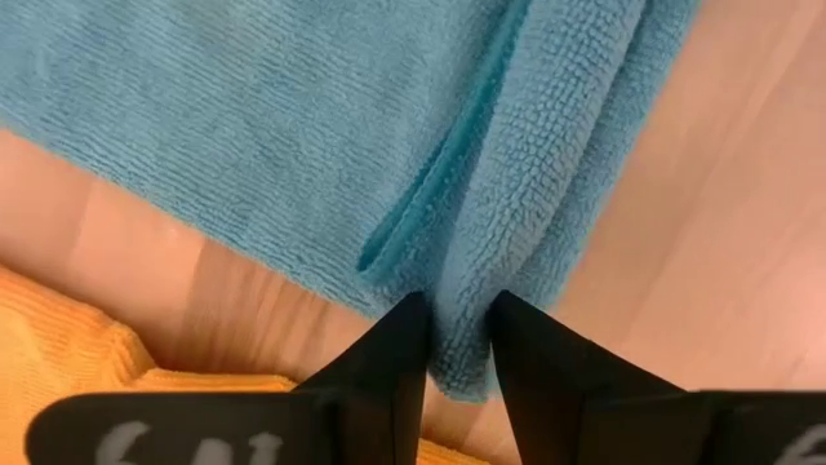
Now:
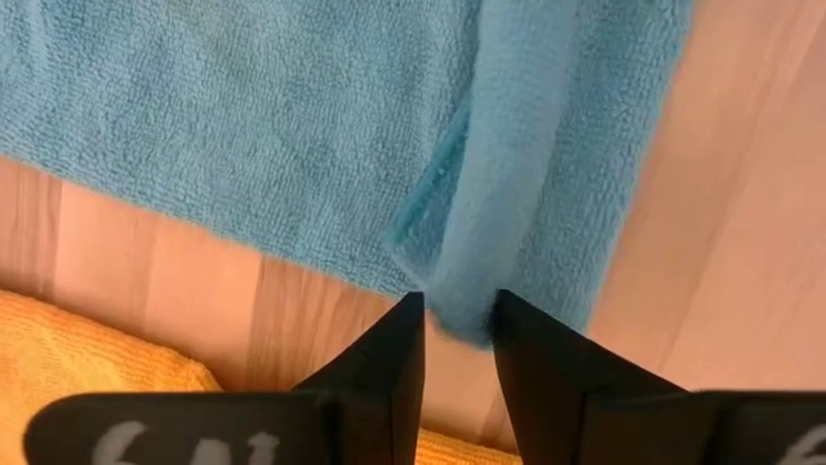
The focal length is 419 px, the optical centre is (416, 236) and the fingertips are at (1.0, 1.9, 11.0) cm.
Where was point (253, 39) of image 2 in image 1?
[230, 10]
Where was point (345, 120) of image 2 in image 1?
[315, 116]
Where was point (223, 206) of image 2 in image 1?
[170, 180]
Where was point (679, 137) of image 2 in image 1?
[649, 159]
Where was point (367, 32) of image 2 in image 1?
[351, 30]
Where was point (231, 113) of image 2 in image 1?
[193, 83]
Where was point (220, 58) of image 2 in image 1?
[190, 23]
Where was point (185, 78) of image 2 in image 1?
[146, 34]
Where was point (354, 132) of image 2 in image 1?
[323, 130]
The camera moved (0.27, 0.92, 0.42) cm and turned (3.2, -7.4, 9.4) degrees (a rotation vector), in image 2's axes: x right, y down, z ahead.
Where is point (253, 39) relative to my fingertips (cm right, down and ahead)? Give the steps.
In image 1: (230, 10)
Lens distortion: small
Corrected for the turn = (230, 10) rotated by (-3.2, 7.4, -9.4) degrees = (266, 76)
Shift in y = 76 - 39 = 37 px
Pixels from centre = 76 - 236 = -160 px
Depth = (focal length · move down - pixels from centre · move ahead) / shift = (419 · 0.92 - (-160) · 0.42) / 37 = (385.48 - (-67.2)) / 37 = 452.68 / 37 = 12.2 cm
Right of the camera = (x - centre x) · depth / focal length = (253 - 416) · 12.2 / 419 = -4.7 cm
Down from the camera = (y - centre y) · depth / focal length = (39 - 236) · 12.2 / 419 = -5.7 cm
From the fingertips = (right, down, depth) - fingertips = (-4.7, -5.7, 12.2) - (1.0, 1.9, 11.0) = (-5.7, -7.6, 1.2) cm
Between the fingers? no
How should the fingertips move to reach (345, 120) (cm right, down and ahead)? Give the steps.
In image 1: (315, 116)
Lens distortion: small
Corrected for the turn = (315, 116) rotated by (-3.2, 7.4, -9.4) degrees = (356, 156)
Shift in y = 156 - 120 = 36 px
Pixels from centre = 156 - 236 = -80 px
Depth = (focal length · move down - pixels from centre · move ahead) / shift = (419 · 0.92 - (-80) · 0.42) / 36 = (385.48 - (-33.6)) / 36 = 419.08 / 36 = 11.6 cm
Right of the camera = (x - centre x) · depth / focal length = (345 - 416) · 11.6 / 419 = -2.0 cm
Down from the camera = (y - centre y) · depth / focal length = (120 - 236) · 11.6 / 419 = -3.2 cm
From the fingertips = (right, down, depth) - fingertips = (-2.0, -3.2, 11.6) - (1.0, 1.9, 11.0) = (-3.0, -5.1, 0.6) cm
Between the fingers? no
